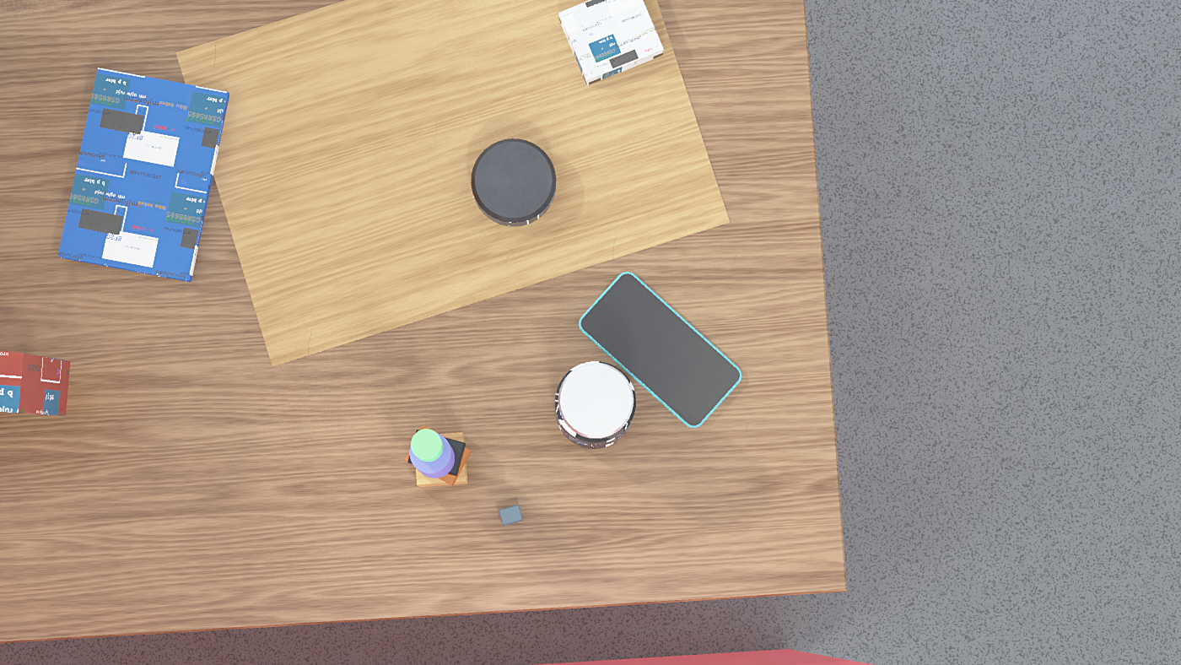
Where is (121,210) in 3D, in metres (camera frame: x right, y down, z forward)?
(-0.469, -0.122, 2.487)

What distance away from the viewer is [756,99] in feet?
8.27

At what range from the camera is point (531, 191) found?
2472mm

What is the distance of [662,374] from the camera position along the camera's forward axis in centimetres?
248.2

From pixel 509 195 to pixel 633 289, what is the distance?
0.510 feet

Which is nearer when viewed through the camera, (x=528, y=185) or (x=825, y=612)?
(x=528, y=185)

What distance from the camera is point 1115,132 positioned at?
10.980 ft

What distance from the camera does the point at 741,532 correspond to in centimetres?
247.3

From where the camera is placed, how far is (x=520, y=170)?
247.4 centimetres

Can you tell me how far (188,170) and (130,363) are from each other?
20.2 cm

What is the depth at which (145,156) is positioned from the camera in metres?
2.49

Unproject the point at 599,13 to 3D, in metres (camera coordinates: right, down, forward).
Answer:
(0.009, -0.320, 2.498)

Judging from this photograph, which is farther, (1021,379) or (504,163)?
(1021,379)

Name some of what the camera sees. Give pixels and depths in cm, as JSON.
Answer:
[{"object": "phone", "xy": [660, 349], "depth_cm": 248.4}, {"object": "jar", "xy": [595, 404], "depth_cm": 236.3}]

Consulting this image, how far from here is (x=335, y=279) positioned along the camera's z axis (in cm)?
249.5

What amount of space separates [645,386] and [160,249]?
50.4 centimetres

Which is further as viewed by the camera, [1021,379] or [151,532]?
[1021,379]

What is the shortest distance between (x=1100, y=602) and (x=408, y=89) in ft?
4.25
